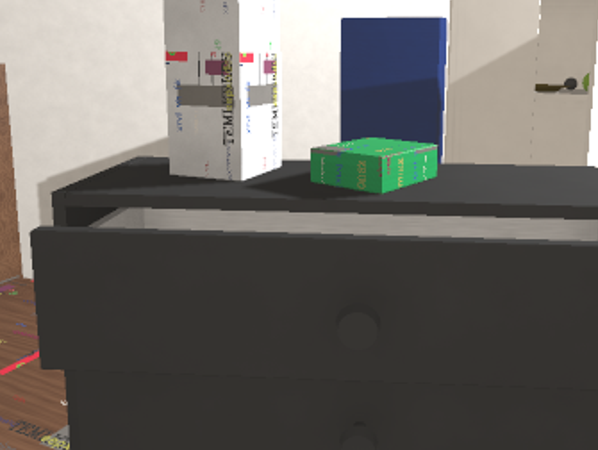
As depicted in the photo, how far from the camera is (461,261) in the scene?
1.242 feet

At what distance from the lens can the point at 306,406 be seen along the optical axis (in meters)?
0.469

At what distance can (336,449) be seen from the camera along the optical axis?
47.5cm

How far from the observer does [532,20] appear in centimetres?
163.6

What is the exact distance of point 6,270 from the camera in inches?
49.34

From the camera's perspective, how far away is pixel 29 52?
2.583 metres

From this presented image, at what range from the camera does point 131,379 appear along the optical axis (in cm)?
48.2

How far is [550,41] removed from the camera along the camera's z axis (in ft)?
6.189

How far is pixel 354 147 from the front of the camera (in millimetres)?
486

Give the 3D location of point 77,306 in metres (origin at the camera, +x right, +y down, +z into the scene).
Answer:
(-0.142, 0.051, 0.423)

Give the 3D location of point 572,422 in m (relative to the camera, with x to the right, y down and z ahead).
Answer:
(0.198, 0.142, 0.444)

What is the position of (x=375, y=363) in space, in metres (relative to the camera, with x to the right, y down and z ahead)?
(0.051, 0.088, 0.405)
